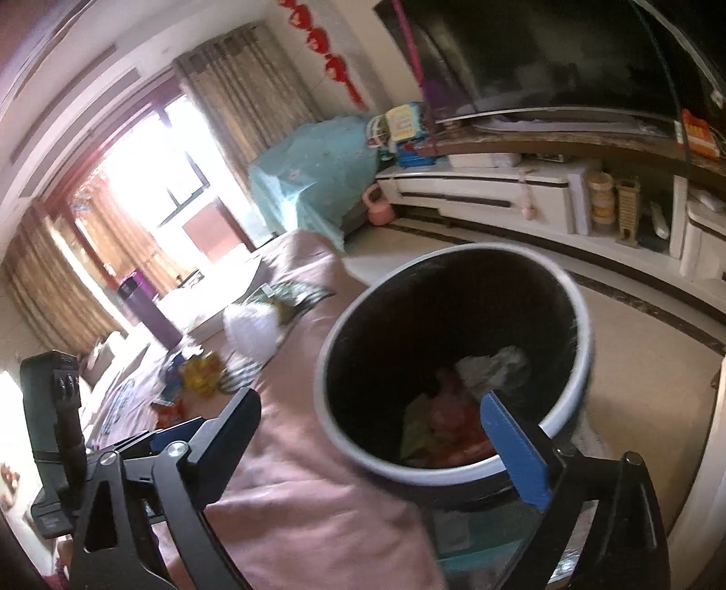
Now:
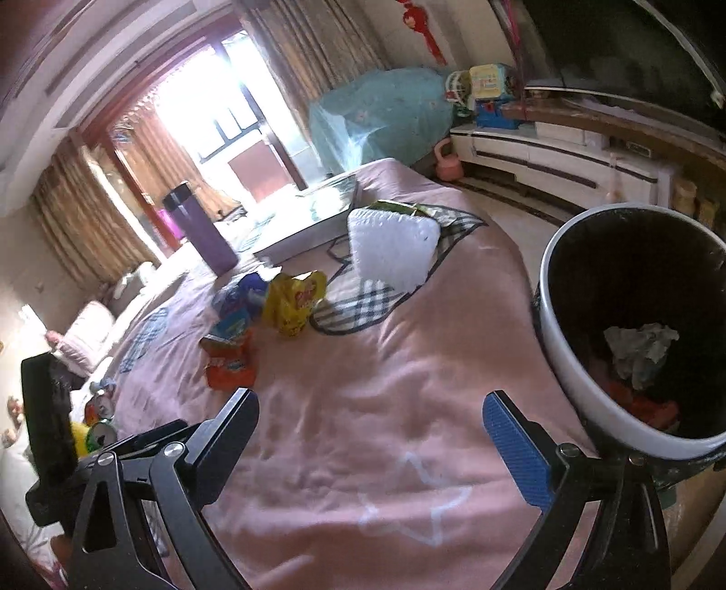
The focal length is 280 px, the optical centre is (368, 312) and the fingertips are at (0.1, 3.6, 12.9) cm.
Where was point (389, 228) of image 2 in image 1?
[244, 320]
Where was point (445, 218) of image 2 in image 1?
[303, 295]
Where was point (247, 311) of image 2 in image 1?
[178, 381]
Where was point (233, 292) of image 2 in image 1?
[169, 368]
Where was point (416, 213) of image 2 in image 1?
[270, 300]
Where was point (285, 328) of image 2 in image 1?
[200, 392]
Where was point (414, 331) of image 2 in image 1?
[265, 388]
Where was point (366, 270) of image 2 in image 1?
[240, 349]
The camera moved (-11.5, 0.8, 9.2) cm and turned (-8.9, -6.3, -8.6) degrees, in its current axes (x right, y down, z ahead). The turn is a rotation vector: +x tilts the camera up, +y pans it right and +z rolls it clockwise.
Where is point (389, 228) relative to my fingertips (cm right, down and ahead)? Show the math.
Same point in image 1: (244, 320)
Lens distortion: too large to triangulate
Depth ≈ 19.6 cm
Right of the camera = (x − centre x) × depth / focal length = (389 − 368) × 19.6 / 280 = 1.5 cm
Down from the camera = (y − centre y) × depth / focal length = (228 − 312) × 19.6 / 280 = -5.9 cm
Offset = (right, down, depth) − fingertips = (1.5, -5.9, 19.6) − (0.1, 3.6, 12.9) = (1.4, -9.5, 6.7) cm
Between the fingers? no
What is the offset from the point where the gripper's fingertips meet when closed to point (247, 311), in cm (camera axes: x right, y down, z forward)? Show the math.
Same point in image 1: (178, 381)
Lens distortion: too large to triangulate
Depth ≈ 26.9 cm
Right of the camera ≈ -12.4 cm
Down from the camera ≈ 0.0 cm
Offset = (right, down, depth) − fingertips = (-12.4, 0.0, 26.9) − (0.1, 3.6, 12.9) = (-12.5, -3.6, 14.0) cm
Between the fingers? no
